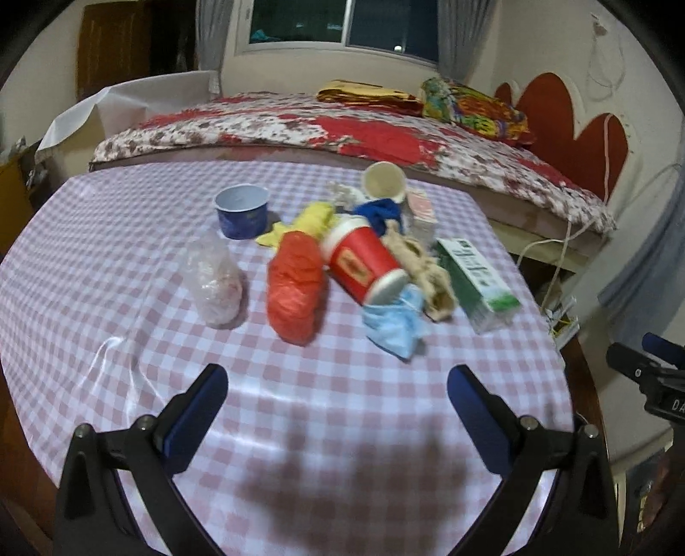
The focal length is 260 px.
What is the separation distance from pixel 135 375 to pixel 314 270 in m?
0.203

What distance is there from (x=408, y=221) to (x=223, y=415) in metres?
0.320

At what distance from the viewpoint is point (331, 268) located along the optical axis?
0.274 m

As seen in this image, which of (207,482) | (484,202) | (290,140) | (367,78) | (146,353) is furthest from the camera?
(367,78)

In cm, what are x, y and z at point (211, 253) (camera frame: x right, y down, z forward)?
(-11.9, -3.7, 23.0)

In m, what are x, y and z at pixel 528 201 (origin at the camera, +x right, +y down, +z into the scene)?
(0.548, -0.256, 0.557)

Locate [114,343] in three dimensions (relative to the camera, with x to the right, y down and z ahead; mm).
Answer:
(-233, 55, 199)

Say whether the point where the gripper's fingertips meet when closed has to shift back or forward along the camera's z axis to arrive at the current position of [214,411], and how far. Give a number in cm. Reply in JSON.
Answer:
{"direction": "back", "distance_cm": 4.2}

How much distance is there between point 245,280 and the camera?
0.285 m

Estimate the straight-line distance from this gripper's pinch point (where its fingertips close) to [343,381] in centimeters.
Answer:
9.3

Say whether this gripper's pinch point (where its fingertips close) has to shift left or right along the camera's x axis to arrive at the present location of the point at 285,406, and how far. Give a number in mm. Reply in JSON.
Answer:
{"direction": "left", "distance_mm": 40}

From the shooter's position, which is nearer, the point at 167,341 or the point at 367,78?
the point at 167,341

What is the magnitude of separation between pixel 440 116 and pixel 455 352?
4.677ft

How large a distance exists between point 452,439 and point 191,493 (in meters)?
0.216

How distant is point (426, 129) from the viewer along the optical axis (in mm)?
721

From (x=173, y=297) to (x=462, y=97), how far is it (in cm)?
160.2

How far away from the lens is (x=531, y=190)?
1.777 feet

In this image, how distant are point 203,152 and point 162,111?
0.774 metres

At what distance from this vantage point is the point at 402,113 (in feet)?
3.126

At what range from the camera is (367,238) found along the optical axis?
0.252m

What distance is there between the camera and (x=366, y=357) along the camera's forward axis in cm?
23.2

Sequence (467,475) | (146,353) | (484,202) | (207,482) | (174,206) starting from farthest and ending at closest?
(484,202)
(174,206)
(146,353)
(467,475)
(207,482)

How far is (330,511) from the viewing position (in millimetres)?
140

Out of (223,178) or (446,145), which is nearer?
(223,178)

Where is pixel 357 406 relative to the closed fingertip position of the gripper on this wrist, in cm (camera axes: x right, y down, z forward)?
(1.8, 5.9, 6.6)

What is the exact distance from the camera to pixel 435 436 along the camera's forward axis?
7.23 inches

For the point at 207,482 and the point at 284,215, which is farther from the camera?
the point at 284,215
